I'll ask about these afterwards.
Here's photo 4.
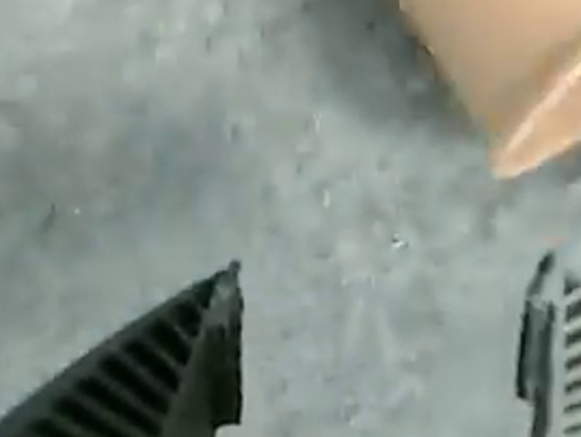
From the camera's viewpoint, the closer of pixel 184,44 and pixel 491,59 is pixel 491,59.
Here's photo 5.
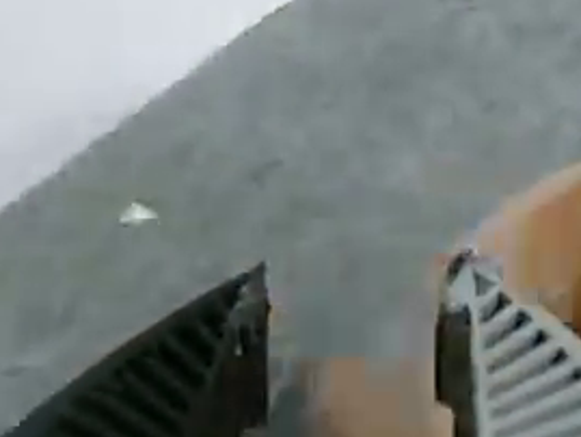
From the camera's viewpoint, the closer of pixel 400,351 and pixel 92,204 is pixel 400,351.
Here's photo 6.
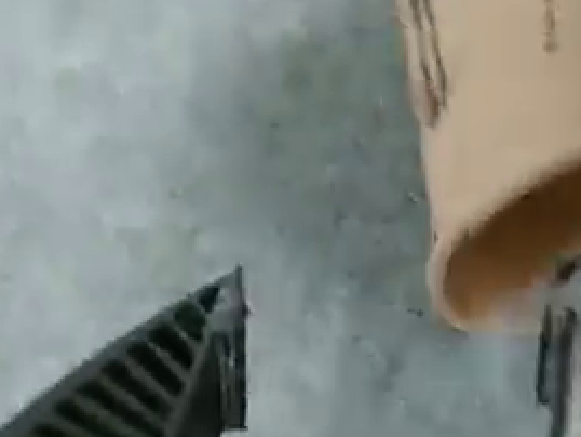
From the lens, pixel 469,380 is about 205 mm away.
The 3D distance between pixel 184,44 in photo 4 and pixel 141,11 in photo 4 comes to 12 mm.
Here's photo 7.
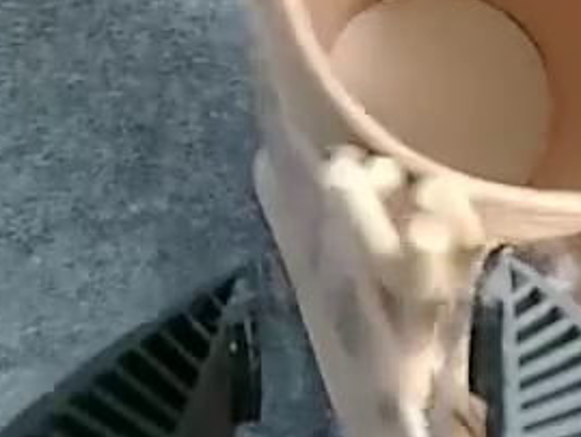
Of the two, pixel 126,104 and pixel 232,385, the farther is pixel 126,104.
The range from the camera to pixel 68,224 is 274 mm.
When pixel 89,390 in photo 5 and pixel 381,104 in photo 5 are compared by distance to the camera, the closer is pixel 89,390 in photo 5.
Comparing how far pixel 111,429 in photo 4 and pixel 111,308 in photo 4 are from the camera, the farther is pixel 111,308 in photo 4.
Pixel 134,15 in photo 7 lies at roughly 283 mm from the camera.
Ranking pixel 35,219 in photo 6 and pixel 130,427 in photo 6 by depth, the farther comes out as pixel 35,219 in photo 6.
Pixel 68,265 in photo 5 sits 405 mm from the camera.
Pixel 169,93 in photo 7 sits 280 mm from the camera.
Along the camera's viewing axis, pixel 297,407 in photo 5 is 350 mm out.
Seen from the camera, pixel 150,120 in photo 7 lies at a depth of 279 mm.
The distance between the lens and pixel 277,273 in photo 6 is 237 mm.
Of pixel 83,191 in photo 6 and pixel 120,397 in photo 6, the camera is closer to pixel 120,397 in photo 6.
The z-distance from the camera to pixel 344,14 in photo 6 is 241 mm.
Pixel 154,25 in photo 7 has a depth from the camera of 283 mm.
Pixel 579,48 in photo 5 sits 373 mm from the camera.
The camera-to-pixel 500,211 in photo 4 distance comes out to 190 mm.
